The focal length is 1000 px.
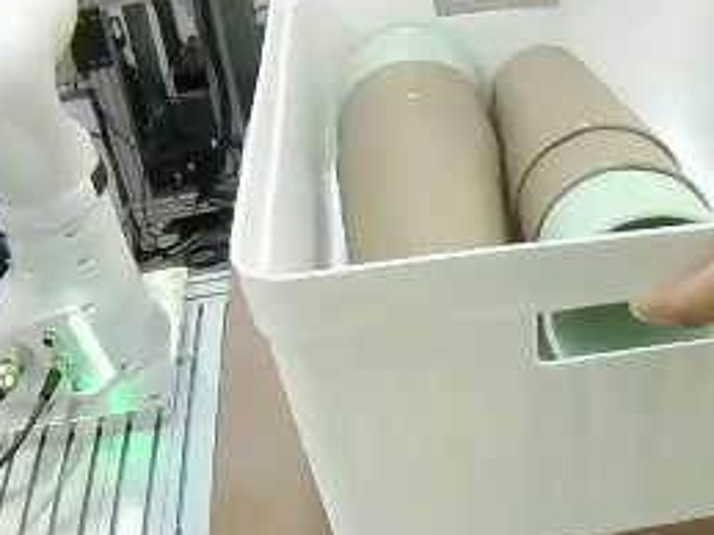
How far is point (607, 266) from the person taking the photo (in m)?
0.306

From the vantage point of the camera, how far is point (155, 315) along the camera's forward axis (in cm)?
99.3

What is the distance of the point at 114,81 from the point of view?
2476mm

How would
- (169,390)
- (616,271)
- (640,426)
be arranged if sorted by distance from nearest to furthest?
1. (616,271)
2. (640,426)
3. (169,390)

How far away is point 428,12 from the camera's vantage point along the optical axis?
1.998 feet

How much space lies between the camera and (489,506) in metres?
0.378

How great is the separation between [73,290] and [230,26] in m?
1.933

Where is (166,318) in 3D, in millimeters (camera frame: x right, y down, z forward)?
(-199, 51, 1016)

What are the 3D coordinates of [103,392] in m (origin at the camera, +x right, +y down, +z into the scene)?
(-0.252, 0.119, 0.949)

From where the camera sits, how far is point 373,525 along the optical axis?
0.381m

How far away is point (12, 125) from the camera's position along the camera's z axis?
0.787 meters

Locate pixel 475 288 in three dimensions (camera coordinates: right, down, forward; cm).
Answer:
(3.7, 0.6, 31.0)

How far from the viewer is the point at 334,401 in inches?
13.26

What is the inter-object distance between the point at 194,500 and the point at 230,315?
16.9 cm

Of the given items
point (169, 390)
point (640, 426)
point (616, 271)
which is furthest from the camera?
point (169, 390)

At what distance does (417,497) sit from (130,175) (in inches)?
93.61

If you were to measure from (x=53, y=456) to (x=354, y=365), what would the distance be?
66.9 cm

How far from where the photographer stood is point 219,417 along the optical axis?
0.695 metres

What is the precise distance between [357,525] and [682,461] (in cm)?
13.1

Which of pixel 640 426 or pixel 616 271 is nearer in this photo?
pixel 616 271

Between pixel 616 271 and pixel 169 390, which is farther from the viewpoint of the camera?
pixel 169 390

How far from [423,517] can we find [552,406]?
7.3 centimetres
